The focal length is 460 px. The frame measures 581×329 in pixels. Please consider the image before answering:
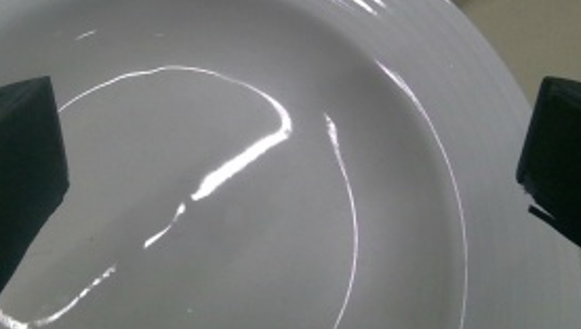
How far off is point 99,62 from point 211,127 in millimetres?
42

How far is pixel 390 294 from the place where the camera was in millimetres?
137

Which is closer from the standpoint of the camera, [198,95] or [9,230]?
[9,230]

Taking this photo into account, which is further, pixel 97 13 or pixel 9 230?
pixel 97 13

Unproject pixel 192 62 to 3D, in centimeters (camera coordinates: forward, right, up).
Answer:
(15.3, -3.4, 3.5)

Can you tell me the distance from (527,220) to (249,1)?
105mm

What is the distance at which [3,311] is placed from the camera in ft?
0.411

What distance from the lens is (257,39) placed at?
15.2 cm

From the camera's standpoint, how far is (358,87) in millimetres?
148

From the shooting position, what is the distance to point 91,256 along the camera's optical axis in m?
0.134

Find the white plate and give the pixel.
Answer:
[238, 159]

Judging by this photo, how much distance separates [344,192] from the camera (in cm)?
14.9

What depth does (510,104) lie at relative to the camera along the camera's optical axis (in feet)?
0.451

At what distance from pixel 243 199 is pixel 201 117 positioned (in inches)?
1.22

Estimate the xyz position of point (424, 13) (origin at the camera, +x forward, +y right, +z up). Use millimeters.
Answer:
(144, 42, 48)

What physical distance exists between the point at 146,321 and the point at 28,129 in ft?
0.256

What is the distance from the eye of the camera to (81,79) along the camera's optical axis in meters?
0.143

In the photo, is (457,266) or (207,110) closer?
(457,266)
